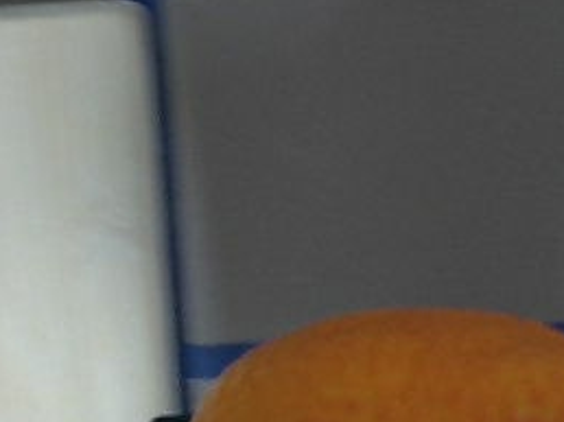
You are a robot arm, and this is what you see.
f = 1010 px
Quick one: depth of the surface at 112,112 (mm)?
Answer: 232 mm
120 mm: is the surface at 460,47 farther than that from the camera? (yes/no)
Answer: Yes
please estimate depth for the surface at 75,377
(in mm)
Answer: 257 mm
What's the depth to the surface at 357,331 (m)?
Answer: 0.141 m
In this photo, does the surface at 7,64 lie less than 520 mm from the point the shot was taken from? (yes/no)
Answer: Yes
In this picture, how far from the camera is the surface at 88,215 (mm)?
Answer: 240 mm
